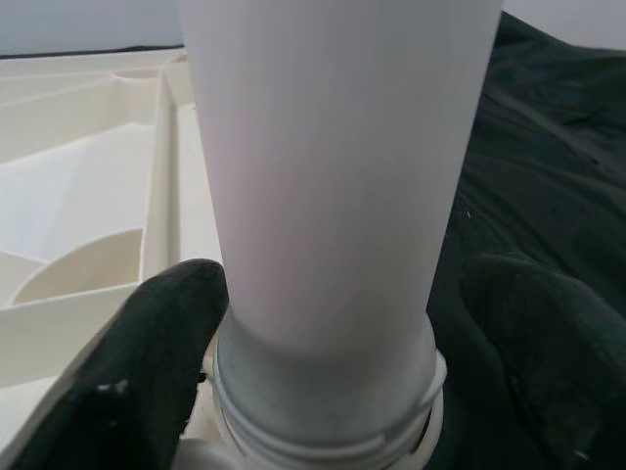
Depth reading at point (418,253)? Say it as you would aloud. Six centimetres.
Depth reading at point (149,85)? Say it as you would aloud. Thirty-one centimetres.
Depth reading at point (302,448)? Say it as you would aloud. Seven centimetres.
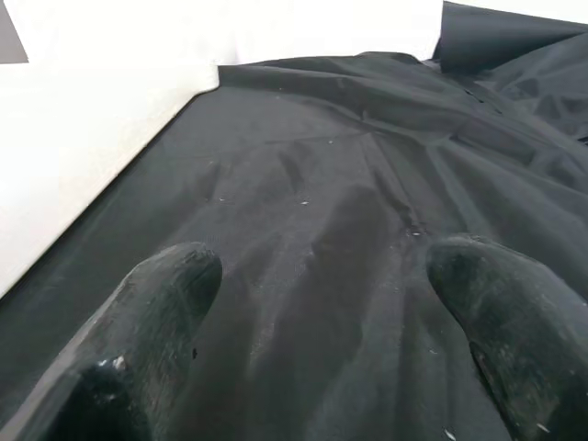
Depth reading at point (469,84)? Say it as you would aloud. Thirty-four centimetres.
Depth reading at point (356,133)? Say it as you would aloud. Twenty-five centimetres.
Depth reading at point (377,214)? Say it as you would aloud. Seventeen centimetres.
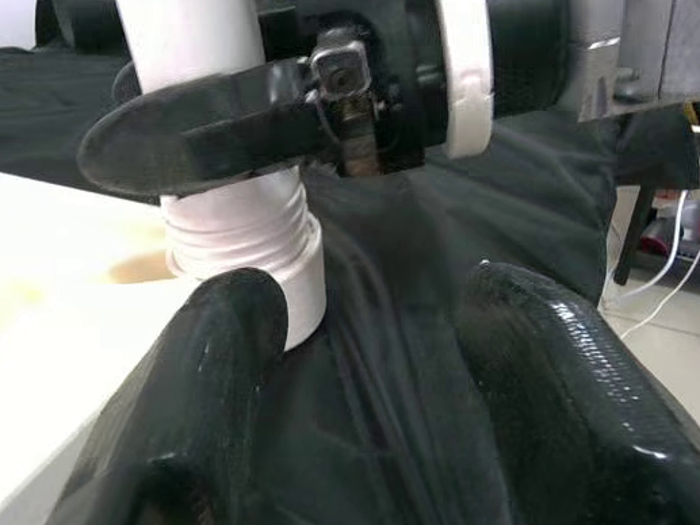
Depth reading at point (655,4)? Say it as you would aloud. Thirteen centimetres.
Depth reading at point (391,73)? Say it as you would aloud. Thirteen centimetres.
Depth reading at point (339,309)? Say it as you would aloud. Nineteen centimetres.
